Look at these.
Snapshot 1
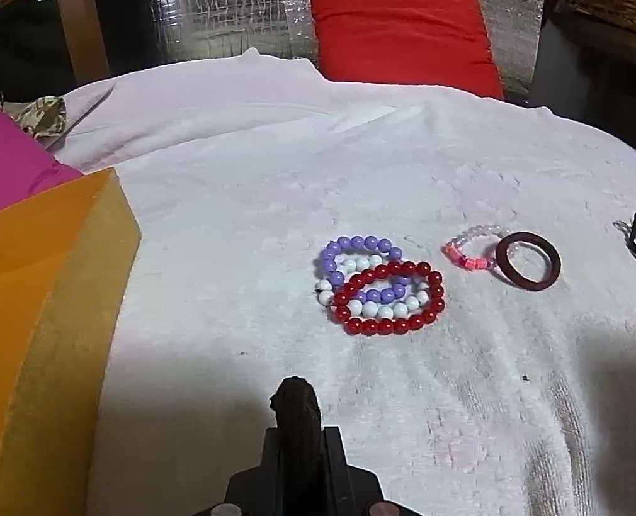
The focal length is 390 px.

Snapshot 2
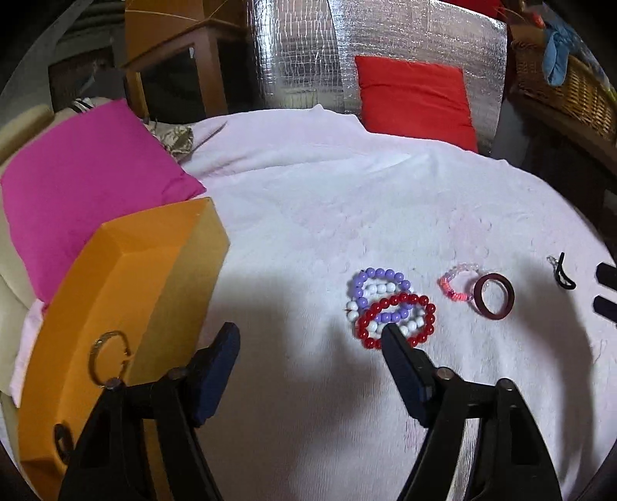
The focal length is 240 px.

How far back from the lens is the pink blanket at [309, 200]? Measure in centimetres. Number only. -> 32
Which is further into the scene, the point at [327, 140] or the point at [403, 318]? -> point at [327, 140]
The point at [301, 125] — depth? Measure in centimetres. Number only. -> 46
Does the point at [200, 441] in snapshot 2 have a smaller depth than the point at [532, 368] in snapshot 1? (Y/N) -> Y.
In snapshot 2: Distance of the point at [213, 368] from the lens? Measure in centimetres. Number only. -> 8
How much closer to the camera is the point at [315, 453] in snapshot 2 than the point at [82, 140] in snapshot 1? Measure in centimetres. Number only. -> 35
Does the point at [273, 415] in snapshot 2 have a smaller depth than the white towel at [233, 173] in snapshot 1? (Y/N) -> Y.
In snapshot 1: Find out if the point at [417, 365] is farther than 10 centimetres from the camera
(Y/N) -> Y.
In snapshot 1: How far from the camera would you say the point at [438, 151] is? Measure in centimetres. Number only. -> 39
